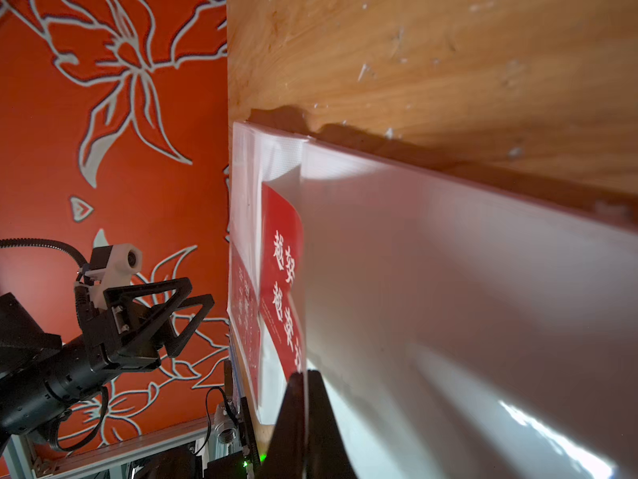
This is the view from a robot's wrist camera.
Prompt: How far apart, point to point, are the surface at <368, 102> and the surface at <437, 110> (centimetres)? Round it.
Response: Around 4 cm.

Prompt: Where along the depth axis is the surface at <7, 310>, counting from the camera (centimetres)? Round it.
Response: Approximately 26 cm.

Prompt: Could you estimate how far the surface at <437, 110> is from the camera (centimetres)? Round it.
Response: 8 cm from the camera.

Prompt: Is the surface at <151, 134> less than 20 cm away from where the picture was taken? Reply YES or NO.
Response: NO

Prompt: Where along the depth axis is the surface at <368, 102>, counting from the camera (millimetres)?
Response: It's 109 mm away.

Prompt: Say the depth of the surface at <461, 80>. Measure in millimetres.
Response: 73 mm.

